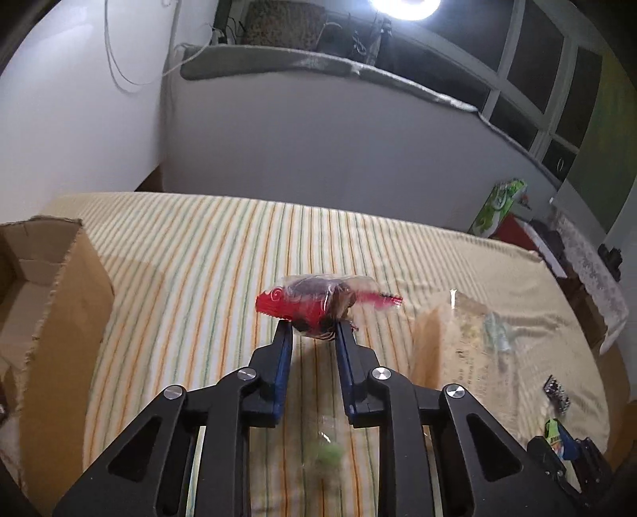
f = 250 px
| point column 255, row 420 z distance from camera (cm) | 6.5 |
| closer: point column 407, row 381 or point column 333, row 343 | point column 407, row 381 |
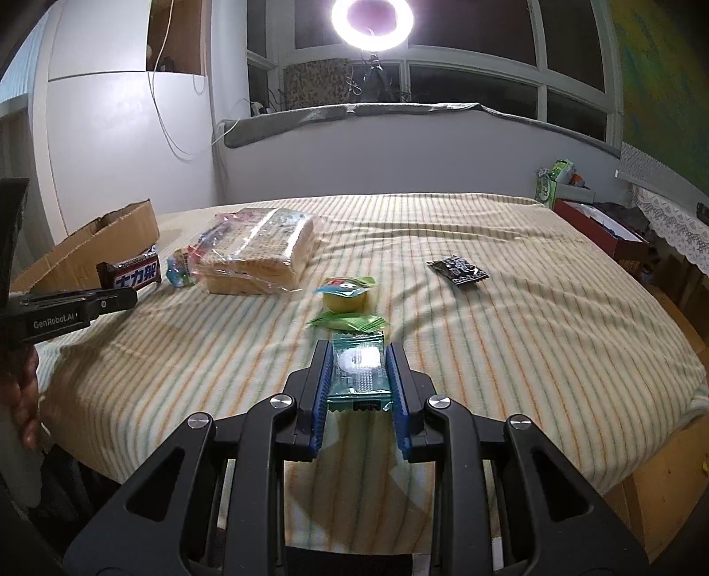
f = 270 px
| point column 566, row 286 z distance from camera (cm) | 17.3 |
| closer: point column 344, row 223 or point column 220, row 118 | point column 344, row 223 |
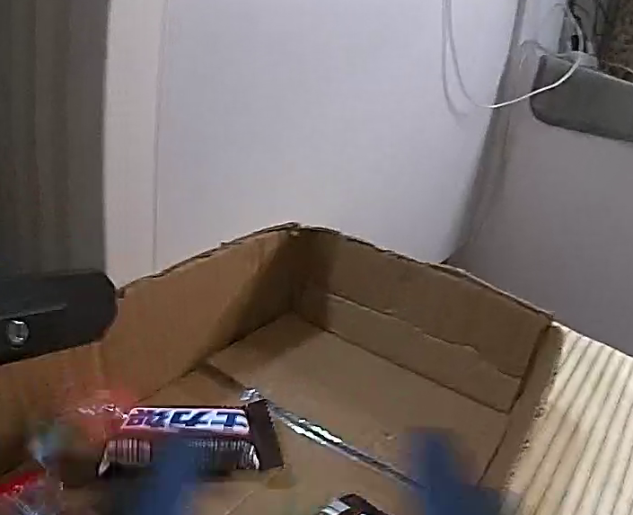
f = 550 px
| point column 271, row 310 z distance from camera (cm) | 32.1 |
| closer: point column 135, row 127 or point column 473, row 36 | point column 135, row 127 |
